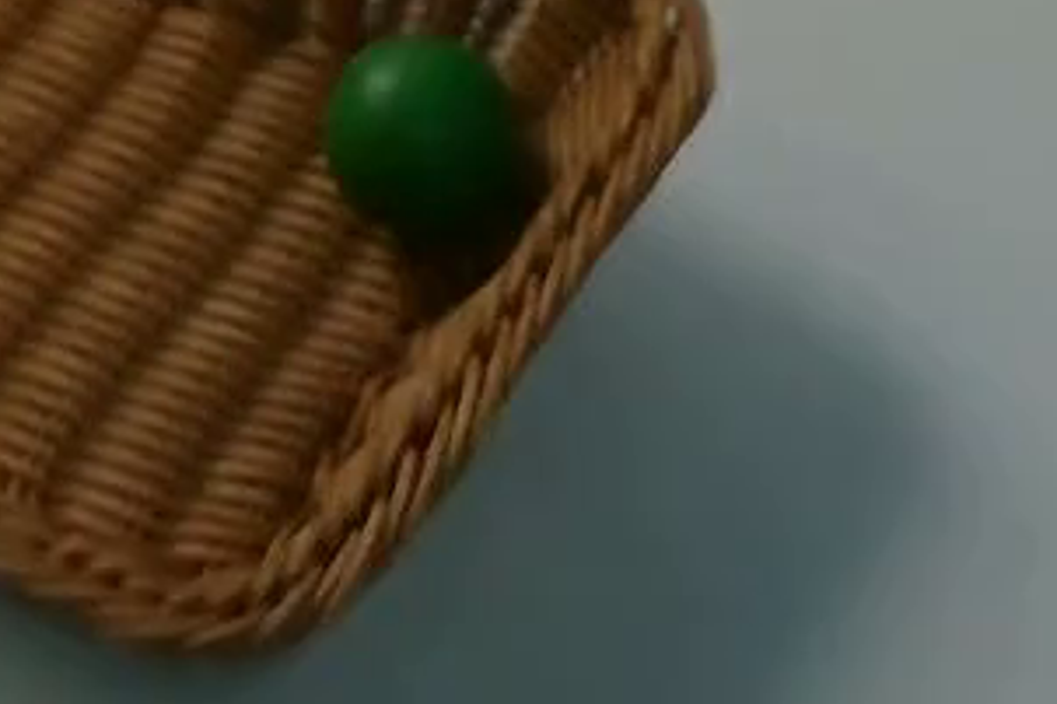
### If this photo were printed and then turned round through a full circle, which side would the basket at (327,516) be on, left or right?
left

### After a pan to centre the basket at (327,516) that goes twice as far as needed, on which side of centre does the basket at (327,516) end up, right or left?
right

